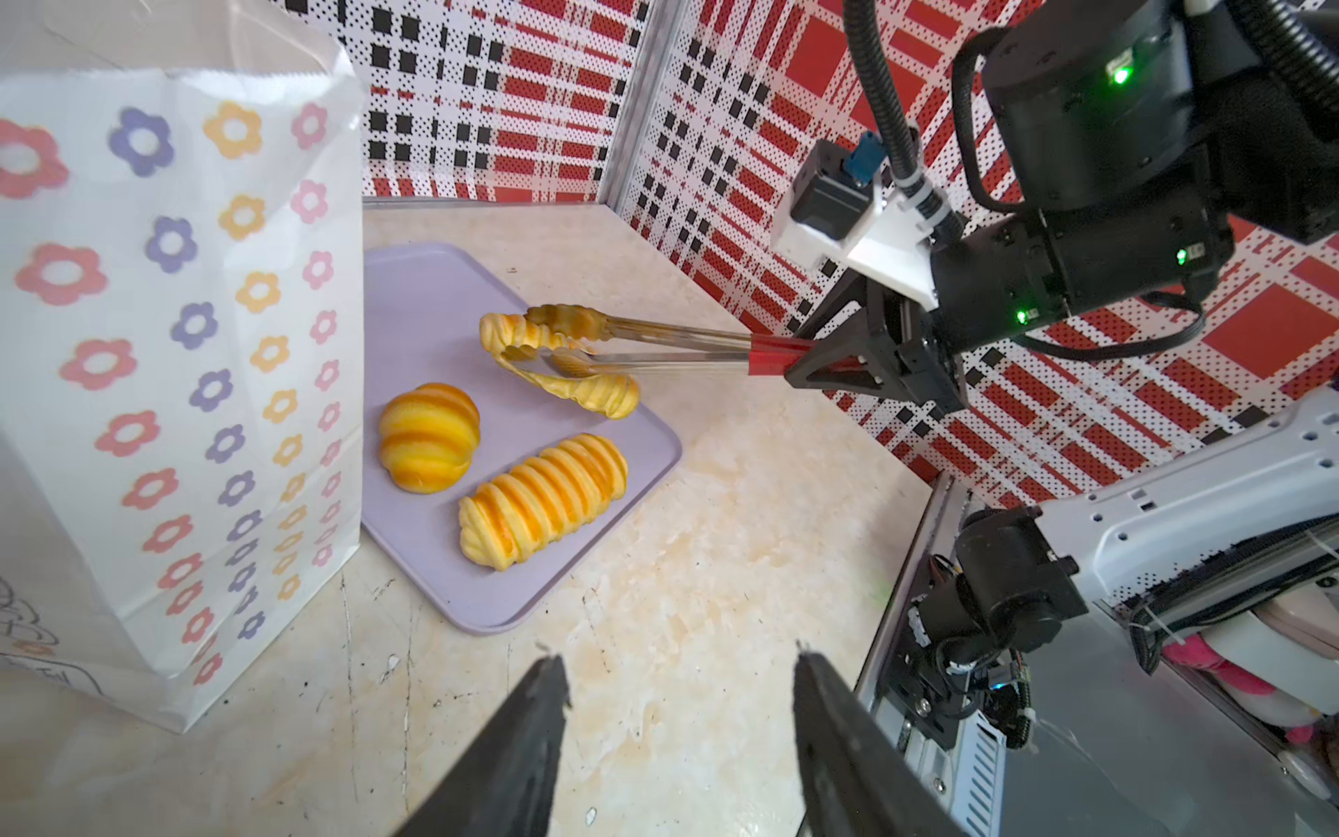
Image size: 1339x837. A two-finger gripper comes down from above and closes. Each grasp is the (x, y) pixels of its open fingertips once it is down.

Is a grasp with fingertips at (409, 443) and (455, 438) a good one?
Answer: No

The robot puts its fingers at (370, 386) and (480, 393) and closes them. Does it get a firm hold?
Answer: No

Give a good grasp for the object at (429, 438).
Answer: [[361, 435], [492, 442]]

